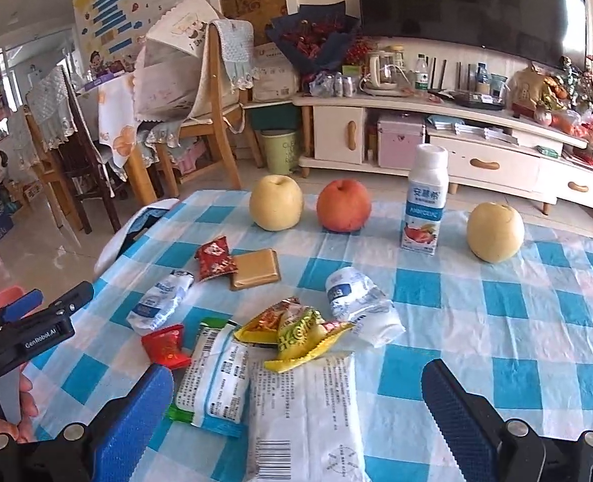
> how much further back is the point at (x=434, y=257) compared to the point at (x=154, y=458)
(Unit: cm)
17.5 cm
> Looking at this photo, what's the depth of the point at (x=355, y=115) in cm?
133.2 cm
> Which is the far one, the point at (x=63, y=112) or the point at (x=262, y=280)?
the point at (x=63, y=112)
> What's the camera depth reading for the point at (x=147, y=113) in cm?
134.8 cm
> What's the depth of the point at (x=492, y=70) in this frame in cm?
117.9 cm
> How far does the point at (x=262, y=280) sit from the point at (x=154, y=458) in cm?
23.0 cm
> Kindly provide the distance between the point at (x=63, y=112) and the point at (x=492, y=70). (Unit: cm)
201.3 cm
